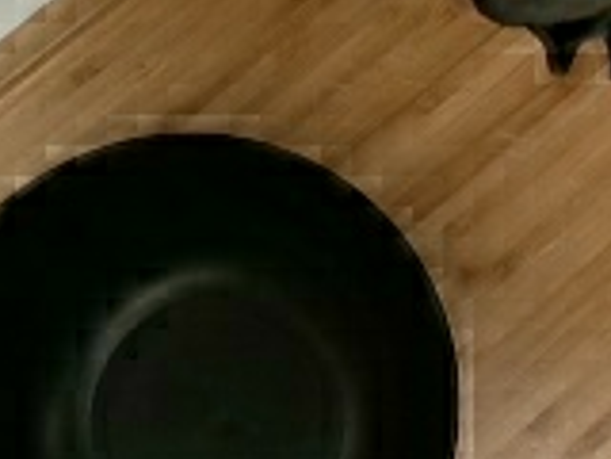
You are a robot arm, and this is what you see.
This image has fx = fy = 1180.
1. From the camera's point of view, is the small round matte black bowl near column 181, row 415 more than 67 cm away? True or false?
False.
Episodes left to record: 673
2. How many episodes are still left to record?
673 episodes
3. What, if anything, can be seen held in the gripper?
Nothing visible
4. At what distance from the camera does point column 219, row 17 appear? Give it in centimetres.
46.1 cm.
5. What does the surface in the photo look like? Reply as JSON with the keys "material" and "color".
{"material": "wood-like", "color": "brown"}
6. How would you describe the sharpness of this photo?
The photo is blurry and low in resolution, with blocky compression marks.
